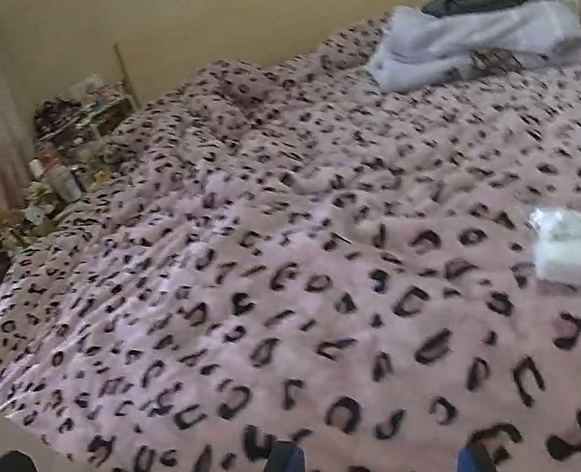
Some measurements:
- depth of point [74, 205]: 183.2cm
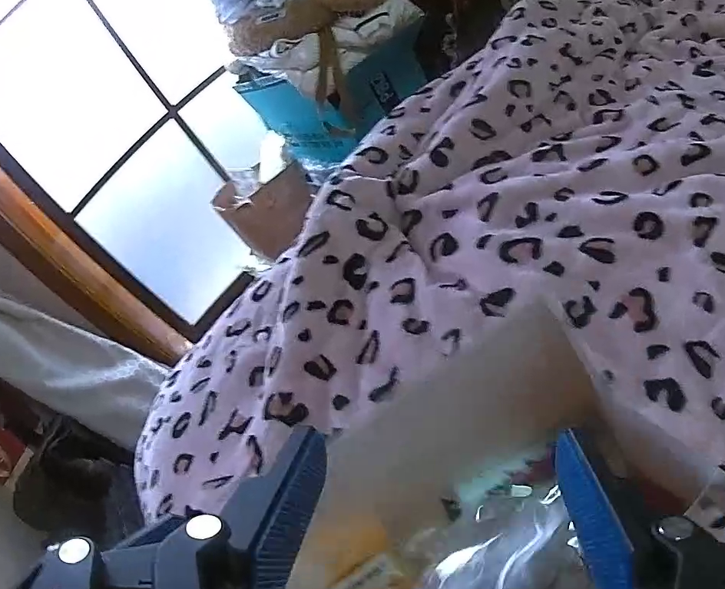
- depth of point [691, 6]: 53.0cm
